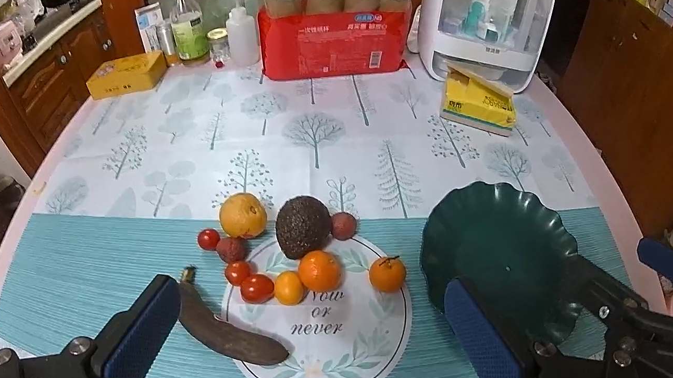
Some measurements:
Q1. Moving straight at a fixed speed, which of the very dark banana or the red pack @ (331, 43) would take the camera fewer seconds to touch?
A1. the very dark banana

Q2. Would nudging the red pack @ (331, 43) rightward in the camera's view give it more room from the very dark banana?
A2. yes

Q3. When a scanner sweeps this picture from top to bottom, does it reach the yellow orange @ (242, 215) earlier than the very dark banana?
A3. yes

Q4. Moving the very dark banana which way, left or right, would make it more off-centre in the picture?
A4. left

